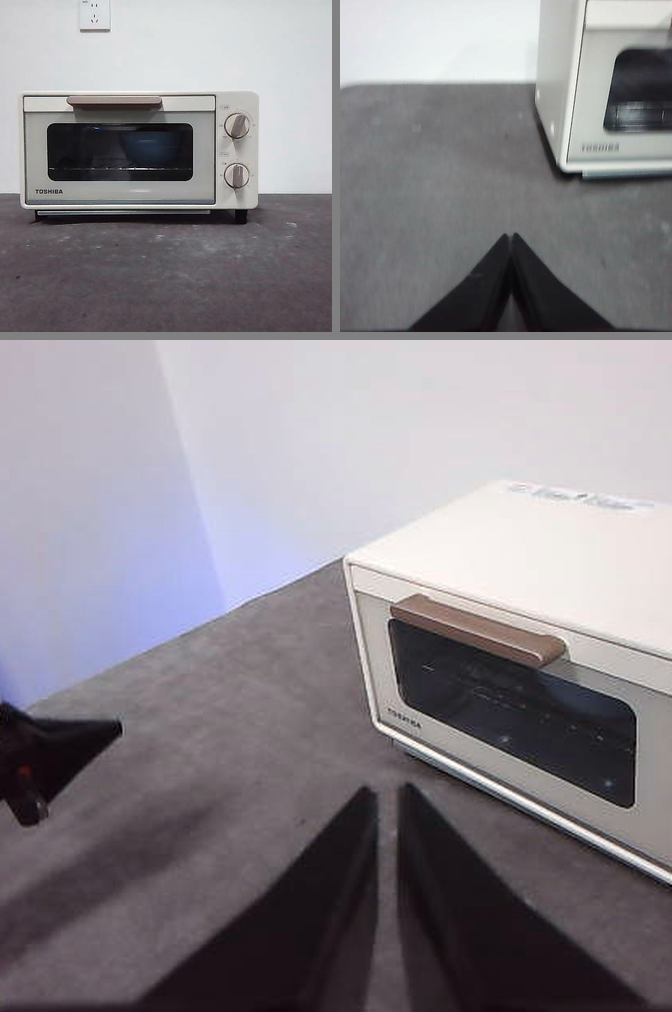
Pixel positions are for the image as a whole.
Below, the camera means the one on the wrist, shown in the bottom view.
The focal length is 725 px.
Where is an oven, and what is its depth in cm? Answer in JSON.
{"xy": [611, 682], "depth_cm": 44.7}
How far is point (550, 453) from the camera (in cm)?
85.5
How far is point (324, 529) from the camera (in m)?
1.21
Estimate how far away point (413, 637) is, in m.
0.58
